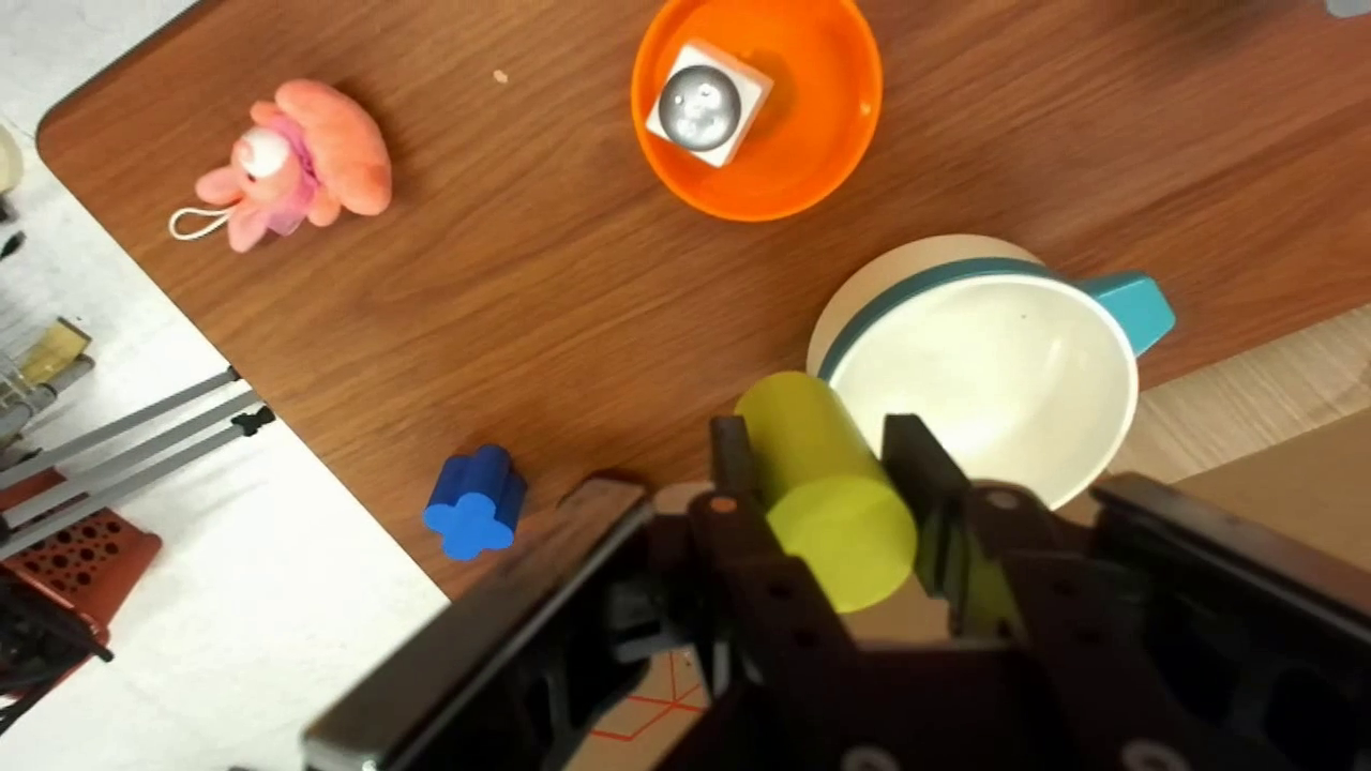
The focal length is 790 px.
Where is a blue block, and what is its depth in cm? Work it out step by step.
Location: (473, 510)
Endpoints: (424, 521), (525, 485)
Apparent span = √((525 − 424)² + (521 − 485)²) = 107 px
Real span ≈ 5.1 cm
Distance = focal length × real span ÷ apparent span = 790 × 5.1 ÷ 107 = 37.7 cm
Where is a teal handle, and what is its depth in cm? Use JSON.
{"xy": [1130, 296], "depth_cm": 29.4}
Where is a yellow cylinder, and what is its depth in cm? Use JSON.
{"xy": [840, 517], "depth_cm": 13.0}
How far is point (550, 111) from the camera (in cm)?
31.7
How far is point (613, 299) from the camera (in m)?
0.359
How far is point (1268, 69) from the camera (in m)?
0.308
